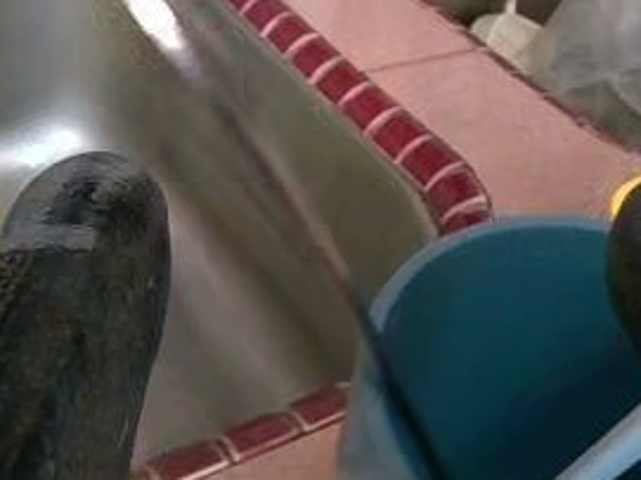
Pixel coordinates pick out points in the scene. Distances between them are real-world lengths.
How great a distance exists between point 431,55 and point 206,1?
0.377 feet

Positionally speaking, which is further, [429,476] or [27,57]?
[27,57]

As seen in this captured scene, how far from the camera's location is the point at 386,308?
0.15 meters

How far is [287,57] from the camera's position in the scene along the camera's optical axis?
1.313 feet

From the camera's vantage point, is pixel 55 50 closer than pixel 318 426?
No

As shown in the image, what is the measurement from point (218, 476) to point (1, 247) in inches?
6.20

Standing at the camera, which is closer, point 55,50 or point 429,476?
point 429,476

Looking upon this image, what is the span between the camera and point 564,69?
63.0cm

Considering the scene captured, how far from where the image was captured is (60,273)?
0.08 meters

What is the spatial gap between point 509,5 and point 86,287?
2.116 feet

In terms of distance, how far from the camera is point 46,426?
64mm

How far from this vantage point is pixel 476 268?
0.16 m

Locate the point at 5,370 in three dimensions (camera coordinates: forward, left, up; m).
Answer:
(0.066, 0.021, -0.009)

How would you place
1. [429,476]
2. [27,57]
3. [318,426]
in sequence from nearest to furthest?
1. [429,476]
2. [318,426]
3. [27,57]

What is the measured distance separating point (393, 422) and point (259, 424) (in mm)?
116

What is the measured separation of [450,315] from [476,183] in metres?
0.18

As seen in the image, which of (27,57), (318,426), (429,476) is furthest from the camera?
(27,57)

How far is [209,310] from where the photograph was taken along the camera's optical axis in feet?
1.54

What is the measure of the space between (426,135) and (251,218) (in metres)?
0.12

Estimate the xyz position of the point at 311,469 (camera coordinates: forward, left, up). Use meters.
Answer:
(0.233, 0.002, -0.054)

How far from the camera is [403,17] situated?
1.412ft

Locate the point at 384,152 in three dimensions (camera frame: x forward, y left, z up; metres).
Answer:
(0.360, -0.024, 0.034)

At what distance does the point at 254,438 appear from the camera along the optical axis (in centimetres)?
23.9
